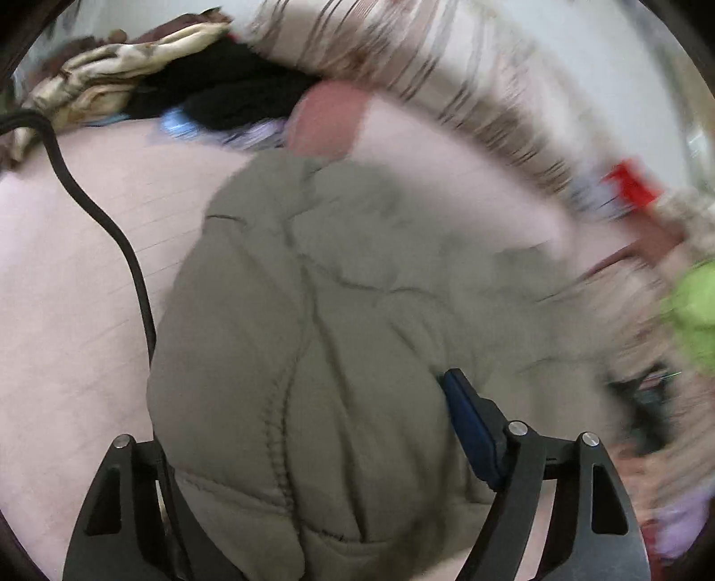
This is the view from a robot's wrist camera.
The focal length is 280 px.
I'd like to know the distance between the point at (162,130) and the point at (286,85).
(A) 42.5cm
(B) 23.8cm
(B) 23.8cm
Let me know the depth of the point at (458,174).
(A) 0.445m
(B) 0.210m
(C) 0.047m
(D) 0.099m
(A) 0.445m
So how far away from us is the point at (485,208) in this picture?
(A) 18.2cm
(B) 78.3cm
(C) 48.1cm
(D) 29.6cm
(C) 48.1cm
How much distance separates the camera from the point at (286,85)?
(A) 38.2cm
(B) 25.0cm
(A) 38.2cm
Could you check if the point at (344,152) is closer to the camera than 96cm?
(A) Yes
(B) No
(A) Yes
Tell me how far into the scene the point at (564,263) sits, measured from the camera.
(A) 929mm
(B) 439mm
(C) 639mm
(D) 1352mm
(C) 639mm
